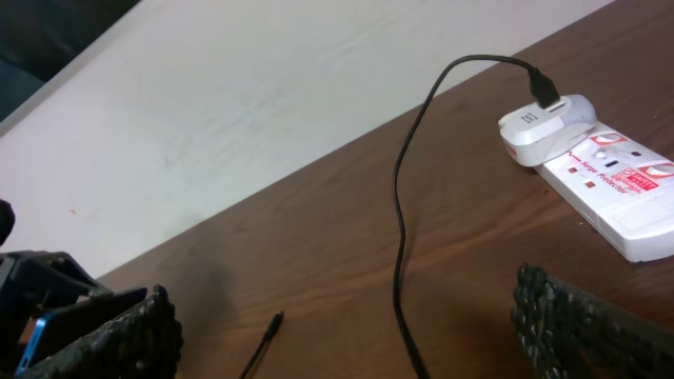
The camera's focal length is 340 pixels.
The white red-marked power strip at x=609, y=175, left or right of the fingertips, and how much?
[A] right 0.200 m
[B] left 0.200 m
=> [A]
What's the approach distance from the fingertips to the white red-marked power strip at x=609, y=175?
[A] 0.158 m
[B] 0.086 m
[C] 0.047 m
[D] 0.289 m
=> [A]
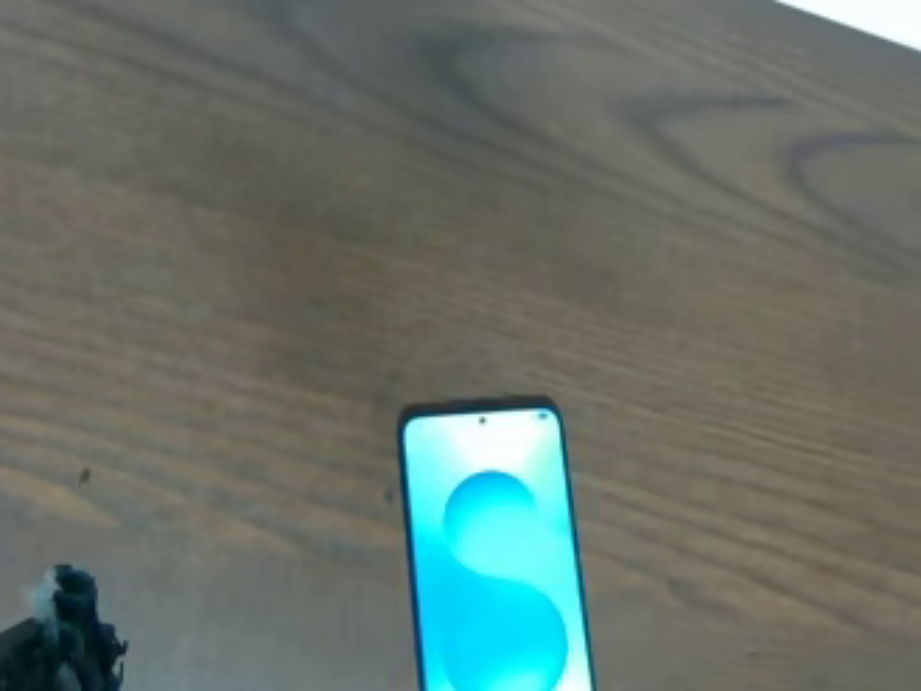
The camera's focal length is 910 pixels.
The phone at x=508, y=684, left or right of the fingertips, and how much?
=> Left 0.010 m.
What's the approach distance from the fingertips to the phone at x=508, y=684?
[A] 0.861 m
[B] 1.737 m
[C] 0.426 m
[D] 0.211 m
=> [D]
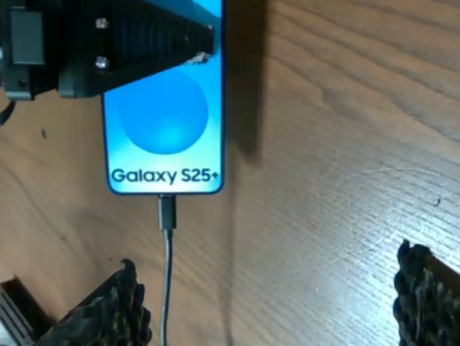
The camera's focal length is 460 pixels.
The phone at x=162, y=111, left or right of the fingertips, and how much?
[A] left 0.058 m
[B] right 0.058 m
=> [A]
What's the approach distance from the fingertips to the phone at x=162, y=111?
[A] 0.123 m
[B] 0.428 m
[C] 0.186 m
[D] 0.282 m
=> [C]
